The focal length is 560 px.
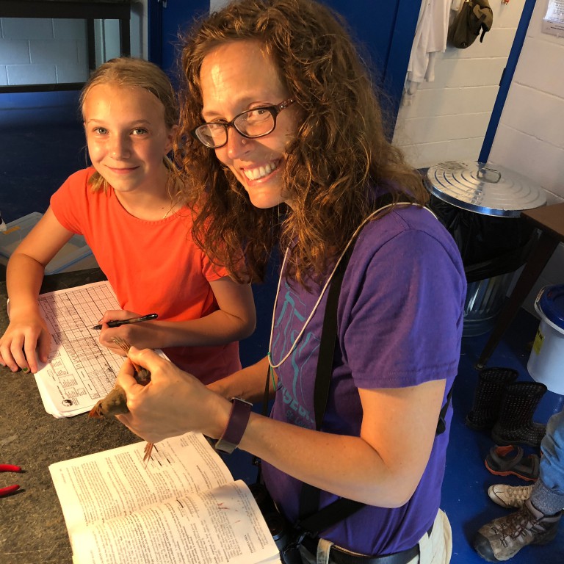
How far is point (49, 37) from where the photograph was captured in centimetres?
512

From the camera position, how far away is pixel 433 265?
2.33 ft

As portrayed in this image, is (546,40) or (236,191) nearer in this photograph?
(236,191)

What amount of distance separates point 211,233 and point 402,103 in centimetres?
334

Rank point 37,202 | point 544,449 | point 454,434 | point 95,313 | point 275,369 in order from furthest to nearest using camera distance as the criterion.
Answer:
point 37,202 > point 454,434 > point 544,449 > point 95,313 > point 275,369

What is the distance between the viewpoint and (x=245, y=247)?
3.65ft

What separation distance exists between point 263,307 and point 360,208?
224 centimetres

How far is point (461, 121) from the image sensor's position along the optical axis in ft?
14.9

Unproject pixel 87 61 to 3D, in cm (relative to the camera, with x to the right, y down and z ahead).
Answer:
(-187, -212, 538)

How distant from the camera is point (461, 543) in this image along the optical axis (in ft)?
6.31

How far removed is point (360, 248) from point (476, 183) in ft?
6.83

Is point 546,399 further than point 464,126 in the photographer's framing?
No

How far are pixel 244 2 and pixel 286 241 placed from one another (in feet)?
1.26

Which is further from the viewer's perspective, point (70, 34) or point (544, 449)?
point (70, 34)

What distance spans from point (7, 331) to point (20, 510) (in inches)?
17.9

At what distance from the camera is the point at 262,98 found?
786mm

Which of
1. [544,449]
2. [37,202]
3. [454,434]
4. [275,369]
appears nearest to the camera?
[275,369]

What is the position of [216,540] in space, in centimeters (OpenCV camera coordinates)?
(-10, 39, 84)

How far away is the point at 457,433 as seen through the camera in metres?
2.37

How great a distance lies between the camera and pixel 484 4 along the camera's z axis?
12.4ft

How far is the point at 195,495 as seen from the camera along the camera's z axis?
909 millimetres

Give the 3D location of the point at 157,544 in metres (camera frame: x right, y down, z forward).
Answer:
(-0.18, 0.39, 0.82)

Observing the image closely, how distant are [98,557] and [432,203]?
2388mm
